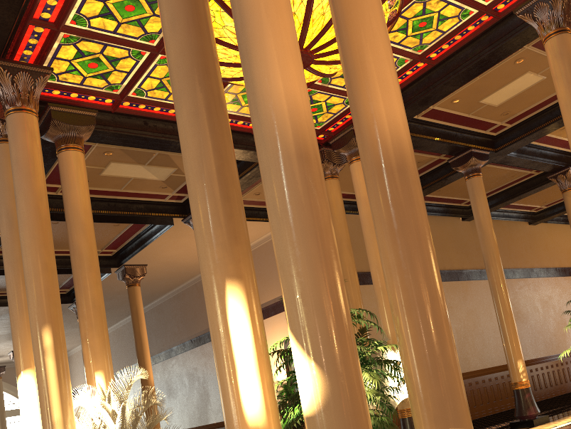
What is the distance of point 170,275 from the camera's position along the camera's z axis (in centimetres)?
2054

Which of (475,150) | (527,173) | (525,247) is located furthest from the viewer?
(525,247)

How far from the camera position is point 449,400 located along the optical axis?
3.49 metres

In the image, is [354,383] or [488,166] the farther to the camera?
[488,166]

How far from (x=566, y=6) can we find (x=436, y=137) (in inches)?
173

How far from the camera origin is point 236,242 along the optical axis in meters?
4.01

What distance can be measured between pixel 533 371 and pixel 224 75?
14.8 meters

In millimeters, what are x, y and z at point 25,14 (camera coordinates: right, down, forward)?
(-2905, -2179, 7565)

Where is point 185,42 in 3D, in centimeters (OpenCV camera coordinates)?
(-67, -112, 441)

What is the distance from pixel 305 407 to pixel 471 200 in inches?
427

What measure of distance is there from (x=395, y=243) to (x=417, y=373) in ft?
2.67

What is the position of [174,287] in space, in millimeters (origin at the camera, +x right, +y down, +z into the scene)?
(-3913, 2631, 22272)

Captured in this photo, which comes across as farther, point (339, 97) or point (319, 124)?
point (319, 124)

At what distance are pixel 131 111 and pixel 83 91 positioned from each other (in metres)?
0.89

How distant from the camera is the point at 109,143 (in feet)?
33.5

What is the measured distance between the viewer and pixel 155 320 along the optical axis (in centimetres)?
2381

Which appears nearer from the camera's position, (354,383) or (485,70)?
(354,383)

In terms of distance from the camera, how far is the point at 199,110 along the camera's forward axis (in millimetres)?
4260

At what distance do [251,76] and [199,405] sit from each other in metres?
18.9

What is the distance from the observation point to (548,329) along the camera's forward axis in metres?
19.9

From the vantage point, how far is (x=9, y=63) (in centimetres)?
781

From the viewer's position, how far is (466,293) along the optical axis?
1789 cm

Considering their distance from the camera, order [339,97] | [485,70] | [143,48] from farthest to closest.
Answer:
[339,97]
[485,70]
[143,48]
